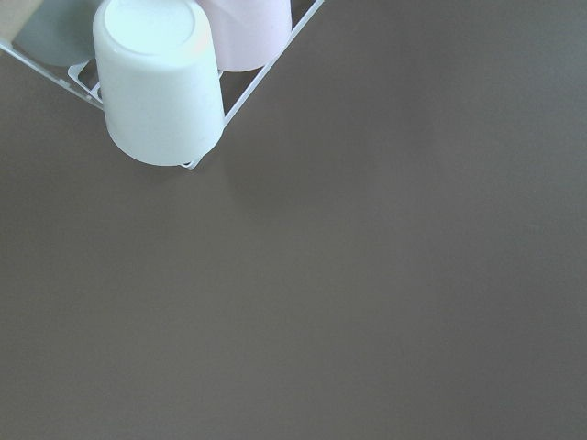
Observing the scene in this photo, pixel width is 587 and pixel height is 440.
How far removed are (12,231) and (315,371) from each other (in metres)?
0.288

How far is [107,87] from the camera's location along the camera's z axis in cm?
22.4

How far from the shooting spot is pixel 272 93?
36.5 centimetres

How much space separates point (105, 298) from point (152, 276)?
46 millimetres

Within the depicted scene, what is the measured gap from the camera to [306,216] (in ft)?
1.199

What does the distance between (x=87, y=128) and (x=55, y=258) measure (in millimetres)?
115

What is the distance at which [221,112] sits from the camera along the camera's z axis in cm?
26.4

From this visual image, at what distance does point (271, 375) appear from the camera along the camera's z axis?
1.201 feet

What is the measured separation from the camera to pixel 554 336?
14.28 inches

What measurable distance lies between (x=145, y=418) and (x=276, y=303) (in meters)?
0.151

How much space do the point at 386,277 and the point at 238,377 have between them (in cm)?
15.4

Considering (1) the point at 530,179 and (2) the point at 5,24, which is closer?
(2) the point at 5,24

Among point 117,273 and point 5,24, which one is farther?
point 117,273

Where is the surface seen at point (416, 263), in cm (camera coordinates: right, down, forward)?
(10.5, 3.5, 36.4)

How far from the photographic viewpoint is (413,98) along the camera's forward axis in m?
0.364

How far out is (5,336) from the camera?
370 mm

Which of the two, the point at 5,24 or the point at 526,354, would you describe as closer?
the point at 5,24

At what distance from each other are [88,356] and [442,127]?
14.25 inches

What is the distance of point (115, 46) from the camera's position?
0.203 meters

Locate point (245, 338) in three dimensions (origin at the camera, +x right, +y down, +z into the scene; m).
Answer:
(-0.042, 0.100, 0.367)

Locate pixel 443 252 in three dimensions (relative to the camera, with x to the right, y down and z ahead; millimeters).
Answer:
(127, 26, 364)
